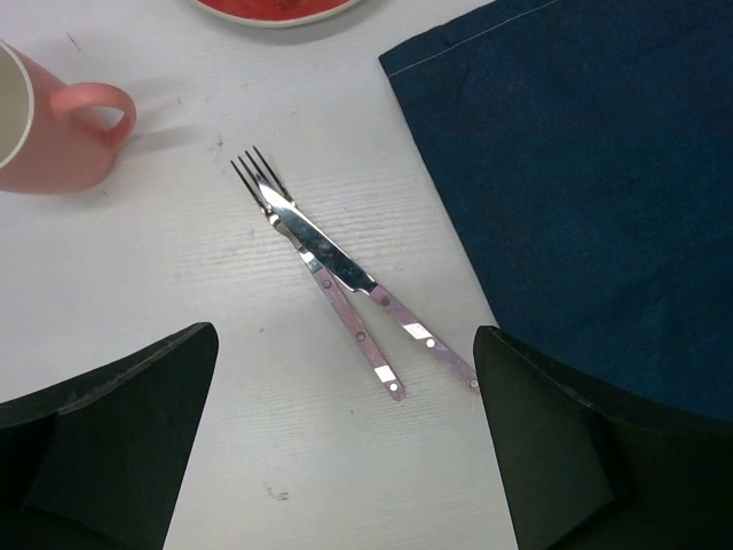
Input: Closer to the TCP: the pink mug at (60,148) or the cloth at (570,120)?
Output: The pink mug
